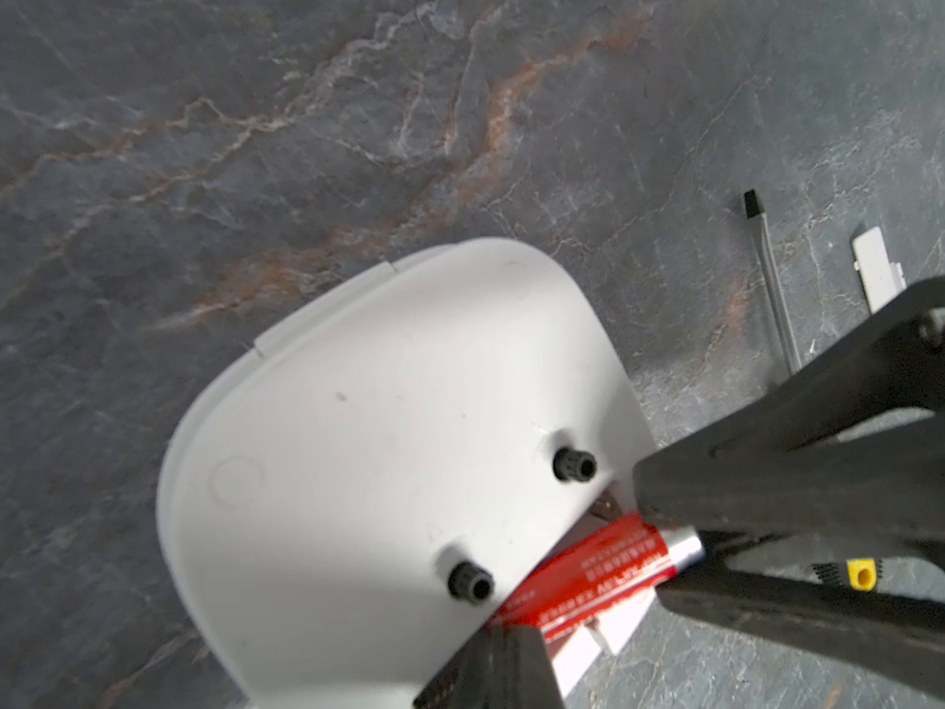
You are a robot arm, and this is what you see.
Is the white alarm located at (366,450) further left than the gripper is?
yes
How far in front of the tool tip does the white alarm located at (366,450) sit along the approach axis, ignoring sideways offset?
0.016 meters
